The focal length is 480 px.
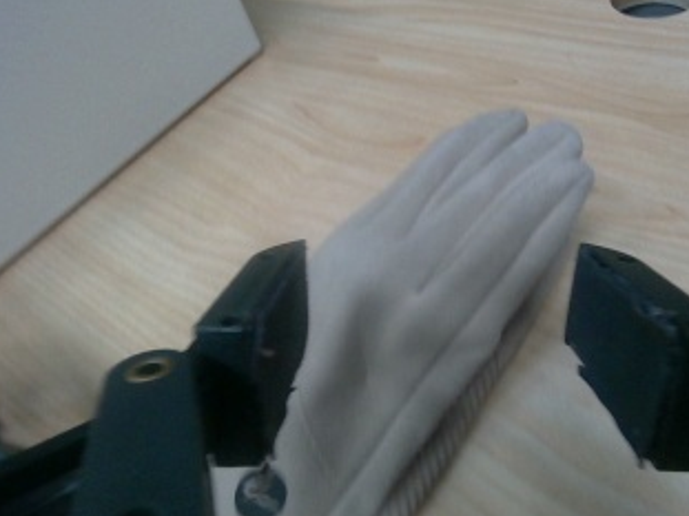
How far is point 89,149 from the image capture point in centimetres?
30.0

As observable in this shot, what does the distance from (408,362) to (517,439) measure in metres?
0.044

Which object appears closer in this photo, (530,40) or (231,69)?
(530,40)

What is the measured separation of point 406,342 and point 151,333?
13.1 centimetres

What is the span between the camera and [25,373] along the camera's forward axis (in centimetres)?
24.0

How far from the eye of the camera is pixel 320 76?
323mm

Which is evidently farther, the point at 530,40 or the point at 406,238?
the point at 530,40

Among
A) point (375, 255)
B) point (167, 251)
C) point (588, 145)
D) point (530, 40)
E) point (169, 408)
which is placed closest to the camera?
point (169, 408)

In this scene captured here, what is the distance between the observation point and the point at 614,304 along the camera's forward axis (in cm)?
7.9

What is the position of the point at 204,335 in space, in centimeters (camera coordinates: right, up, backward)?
(-2.0, -1.1, -7.2)

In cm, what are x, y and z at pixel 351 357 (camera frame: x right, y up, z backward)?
(0.3, -3.3, -15.9)

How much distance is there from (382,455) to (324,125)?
0.199 metres

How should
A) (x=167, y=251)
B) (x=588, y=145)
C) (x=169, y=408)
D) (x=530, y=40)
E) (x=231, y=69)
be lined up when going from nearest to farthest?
(x=169, y=408) < (x=588, y=145) < (x=167, y=251) < (x=530, y=40) < (x=231, y=69)

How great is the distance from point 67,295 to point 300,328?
214 mm

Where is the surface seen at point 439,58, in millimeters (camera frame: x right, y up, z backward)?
(60, 126, -298)

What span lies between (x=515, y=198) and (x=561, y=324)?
5.1 cm

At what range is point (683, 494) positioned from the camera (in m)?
0.132

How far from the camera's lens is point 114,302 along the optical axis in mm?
251

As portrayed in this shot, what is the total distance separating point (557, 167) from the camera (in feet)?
0.560

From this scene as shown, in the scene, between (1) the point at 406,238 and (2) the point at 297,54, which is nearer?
(1) the point at 406,238

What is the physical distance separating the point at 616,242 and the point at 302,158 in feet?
0.557

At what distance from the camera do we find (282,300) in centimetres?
8.6

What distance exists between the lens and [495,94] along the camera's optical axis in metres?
0.263
